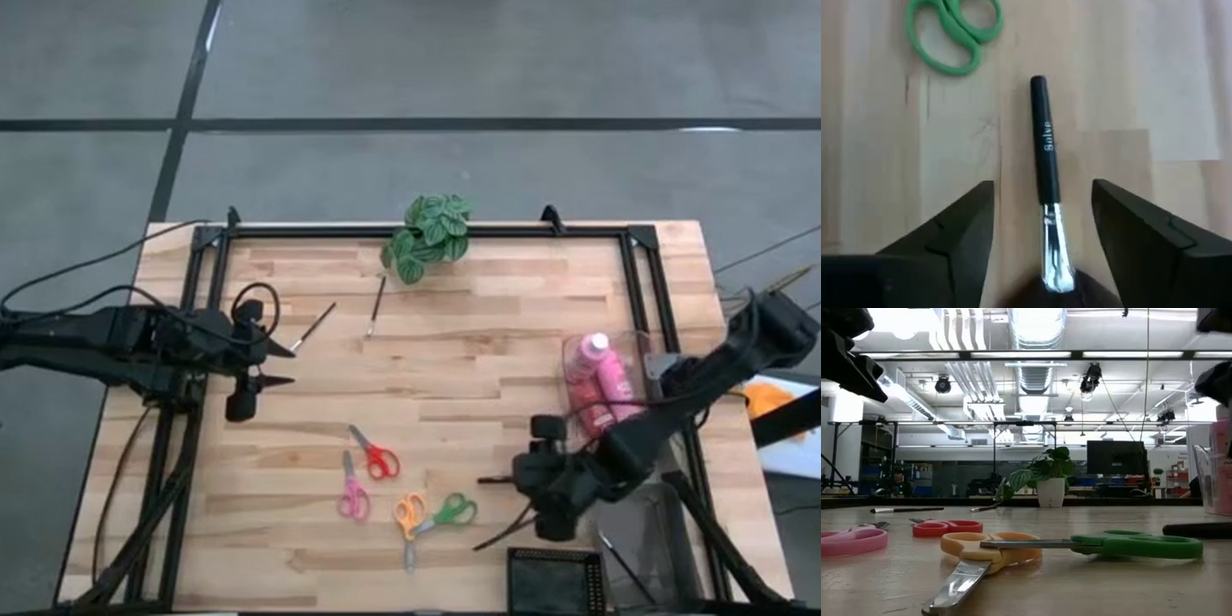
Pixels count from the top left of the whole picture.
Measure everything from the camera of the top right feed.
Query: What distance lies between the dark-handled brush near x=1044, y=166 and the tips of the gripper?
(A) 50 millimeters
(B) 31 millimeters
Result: (A) 50 millimeters
